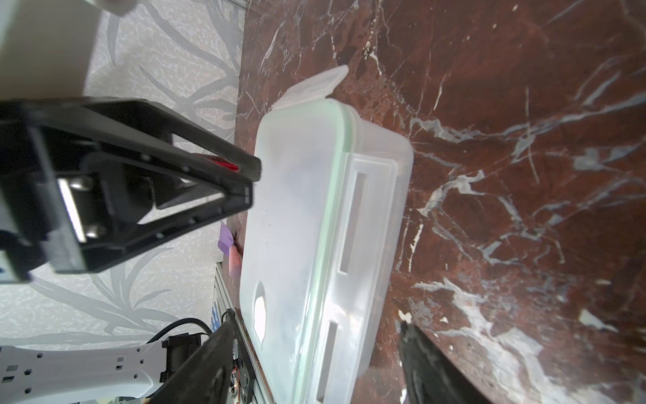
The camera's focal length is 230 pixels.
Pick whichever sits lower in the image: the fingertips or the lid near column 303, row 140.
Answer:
the fingertips
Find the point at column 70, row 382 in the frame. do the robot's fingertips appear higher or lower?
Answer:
higher
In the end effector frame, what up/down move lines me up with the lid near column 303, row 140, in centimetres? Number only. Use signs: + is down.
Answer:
-5.6
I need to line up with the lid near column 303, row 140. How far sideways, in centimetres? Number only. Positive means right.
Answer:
-0.9
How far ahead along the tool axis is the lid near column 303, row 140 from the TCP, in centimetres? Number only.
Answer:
8.3
